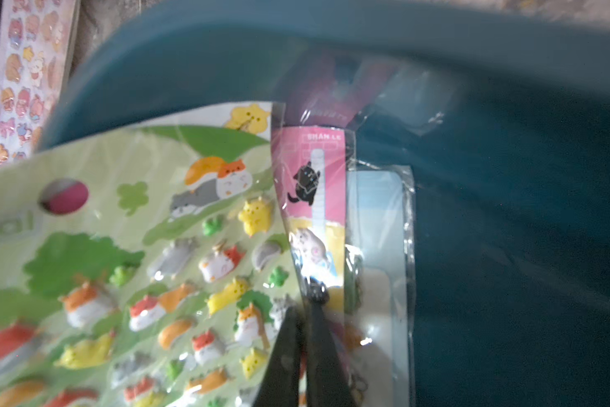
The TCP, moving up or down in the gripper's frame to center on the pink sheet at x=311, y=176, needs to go 5 centimetres up.
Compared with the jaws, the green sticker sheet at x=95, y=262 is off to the left.
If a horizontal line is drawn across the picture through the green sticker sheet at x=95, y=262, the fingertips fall below it.
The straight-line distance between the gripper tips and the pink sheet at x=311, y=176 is 5 centimetres.
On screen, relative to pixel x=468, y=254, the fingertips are lower.
